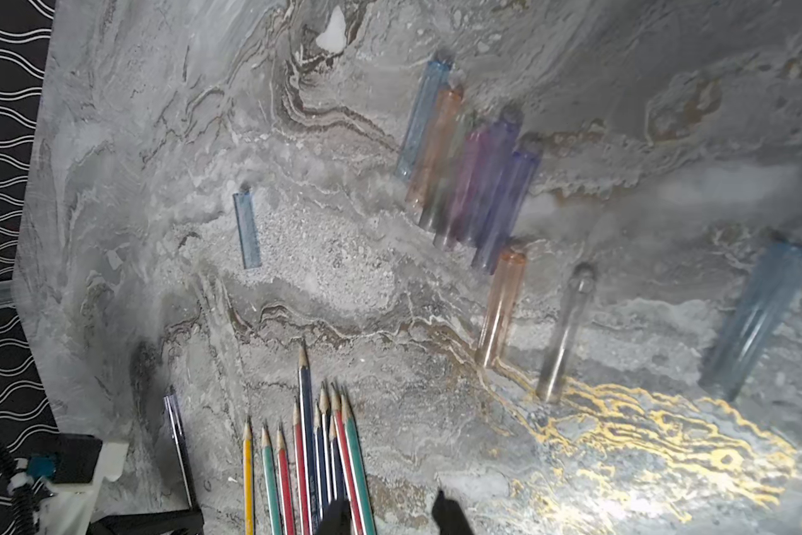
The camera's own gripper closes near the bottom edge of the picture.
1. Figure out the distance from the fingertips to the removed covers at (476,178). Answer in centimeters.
12.8 cm
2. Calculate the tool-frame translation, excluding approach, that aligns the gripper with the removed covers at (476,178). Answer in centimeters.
right by 3.0 cm, then up by 4.6 cm
